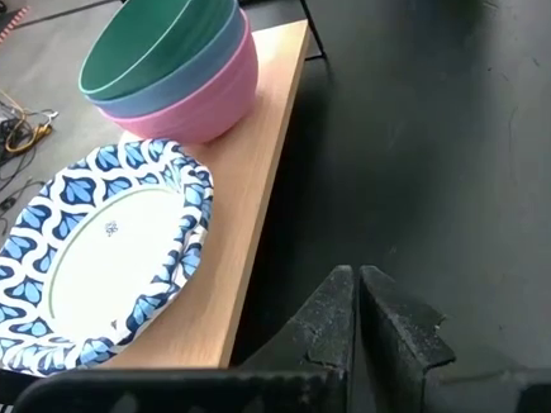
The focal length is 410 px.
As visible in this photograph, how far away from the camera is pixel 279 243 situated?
0.354 meters

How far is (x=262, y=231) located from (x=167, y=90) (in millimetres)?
140

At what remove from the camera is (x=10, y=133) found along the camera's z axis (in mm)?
2798

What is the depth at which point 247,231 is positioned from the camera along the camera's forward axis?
31.8 cm

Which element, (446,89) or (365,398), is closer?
(365,398)

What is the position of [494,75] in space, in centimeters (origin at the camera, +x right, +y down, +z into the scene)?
(20.0, -12.0, 35.5)

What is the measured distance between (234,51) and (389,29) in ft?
0.708

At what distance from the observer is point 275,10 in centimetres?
57.2

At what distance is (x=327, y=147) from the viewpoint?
0.392 m

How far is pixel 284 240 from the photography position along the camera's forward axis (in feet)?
1.164

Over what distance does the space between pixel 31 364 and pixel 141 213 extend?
148mm

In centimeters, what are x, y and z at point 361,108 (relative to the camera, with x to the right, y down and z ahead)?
(8.6, -9.7, 40.2)

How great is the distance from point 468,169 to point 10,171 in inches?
110.53

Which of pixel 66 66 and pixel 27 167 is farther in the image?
pixel 66 66

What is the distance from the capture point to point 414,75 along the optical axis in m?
0.396

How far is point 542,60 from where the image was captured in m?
0.341

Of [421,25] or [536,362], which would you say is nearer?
[536,362]

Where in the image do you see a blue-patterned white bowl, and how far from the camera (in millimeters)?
[101, 259], 360 millimeters
